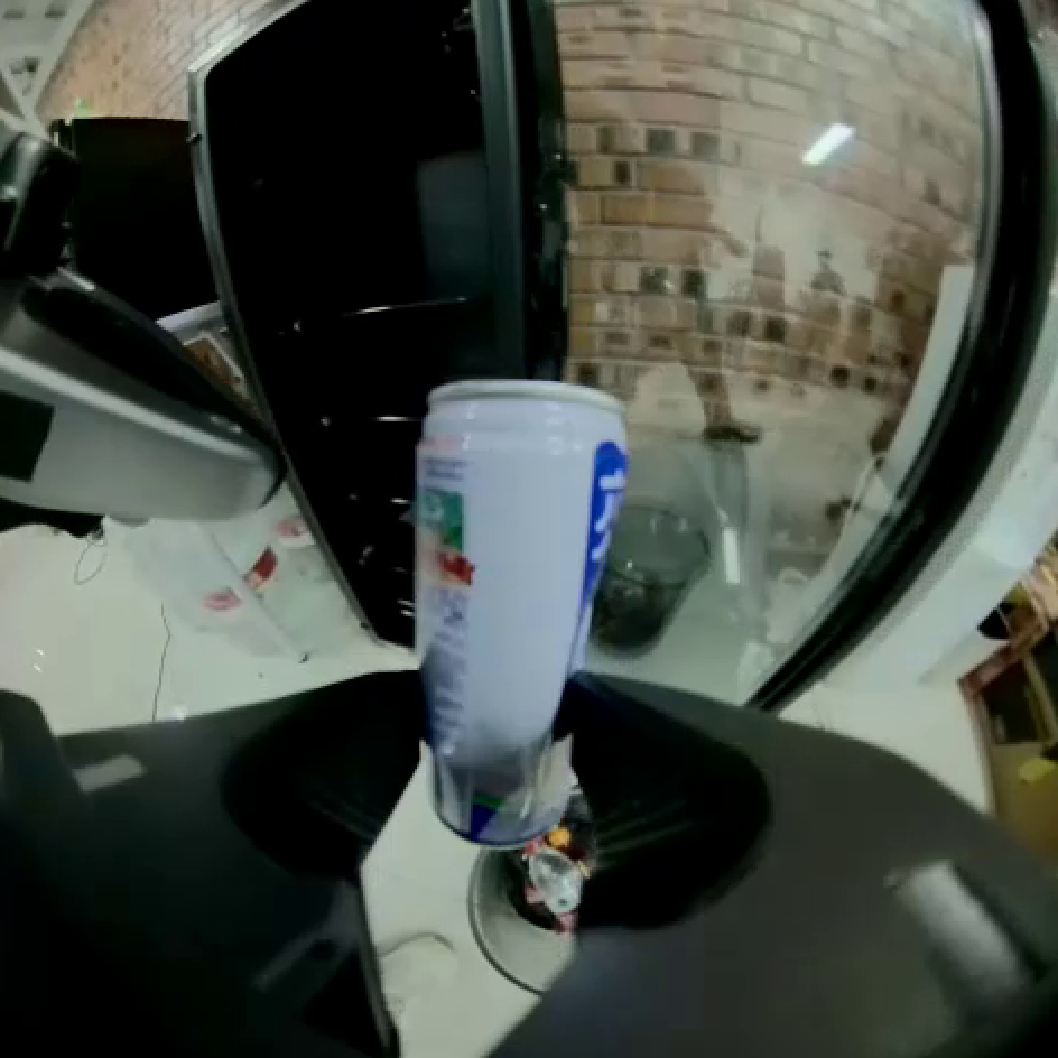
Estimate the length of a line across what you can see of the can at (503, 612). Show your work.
Physical size: about 4.1 cm
Edge pixels: (419, 609), (591, 616)
Apparent size = sqrt((591 - 419)^2 + (616 - 609)^2) = 172 px
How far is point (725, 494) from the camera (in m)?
0.57
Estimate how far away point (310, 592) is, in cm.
89.4
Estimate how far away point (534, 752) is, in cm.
7.9
